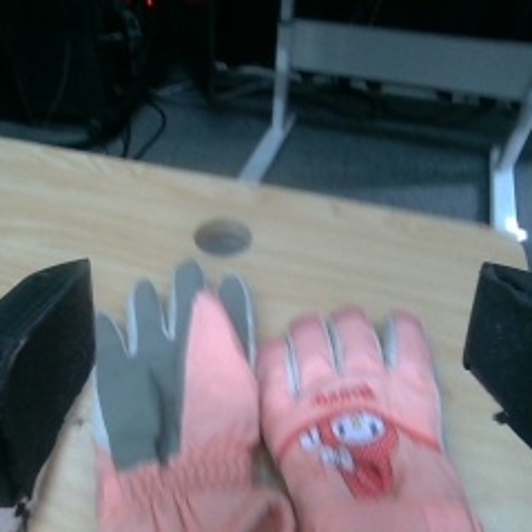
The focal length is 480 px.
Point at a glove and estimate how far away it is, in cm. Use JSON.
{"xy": [351, 417], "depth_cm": 24.8}
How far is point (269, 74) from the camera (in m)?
1.963
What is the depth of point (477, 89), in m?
1.390
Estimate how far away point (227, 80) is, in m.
2.038
